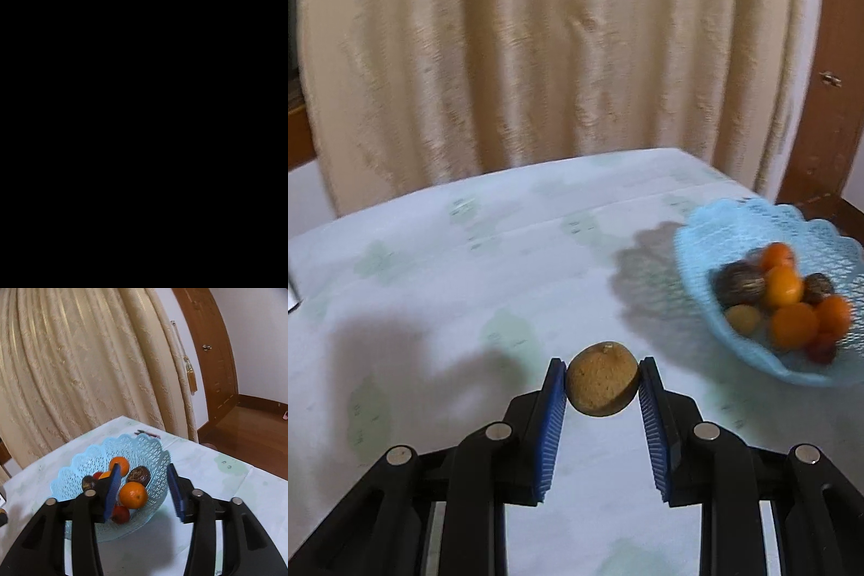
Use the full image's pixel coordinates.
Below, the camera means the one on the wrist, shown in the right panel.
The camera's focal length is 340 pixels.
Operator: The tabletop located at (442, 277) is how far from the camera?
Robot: I'd say 295 mm.
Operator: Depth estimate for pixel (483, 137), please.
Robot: I'd estimate 593 mm.
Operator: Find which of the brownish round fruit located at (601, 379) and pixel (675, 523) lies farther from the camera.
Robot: I'd go with pixel (675, 523).
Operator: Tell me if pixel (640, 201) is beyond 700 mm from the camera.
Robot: No.
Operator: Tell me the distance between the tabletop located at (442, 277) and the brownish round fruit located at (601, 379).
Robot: Estimated: 231 mm.
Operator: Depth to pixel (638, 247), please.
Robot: The camera is 325 mm from pixel (638, 247).
